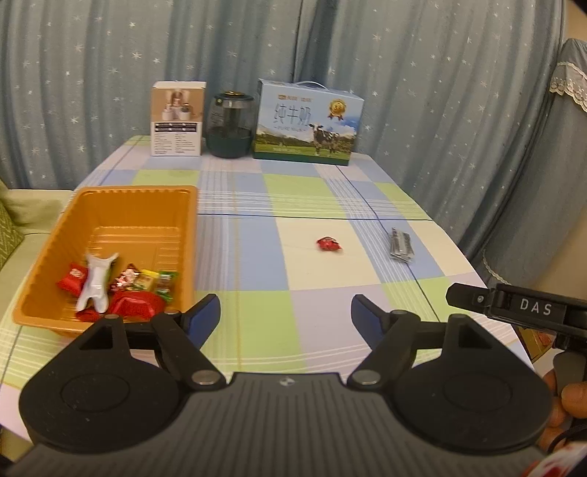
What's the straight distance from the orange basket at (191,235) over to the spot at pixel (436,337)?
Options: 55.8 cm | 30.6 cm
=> 30.6 cm
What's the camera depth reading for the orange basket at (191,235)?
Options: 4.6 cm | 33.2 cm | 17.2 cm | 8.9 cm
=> 33.2 cm
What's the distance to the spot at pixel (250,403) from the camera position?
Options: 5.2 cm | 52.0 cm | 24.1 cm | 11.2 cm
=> 5.2 cm
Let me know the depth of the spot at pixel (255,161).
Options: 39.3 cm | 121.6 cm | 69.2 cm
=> 69.2 cm
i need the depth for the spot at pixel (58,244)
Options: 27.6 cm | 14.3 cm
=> 27.6 cm
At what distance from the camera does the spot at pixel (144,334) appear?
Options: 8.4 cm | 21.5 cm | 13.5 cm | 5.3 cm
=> 8.4 cm
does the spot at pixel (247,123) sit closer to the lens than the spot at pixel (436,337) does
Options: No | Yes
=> No
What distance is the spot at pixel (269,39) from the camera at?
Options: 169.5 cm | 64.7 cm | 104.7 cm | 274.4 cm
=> 64.7 cm
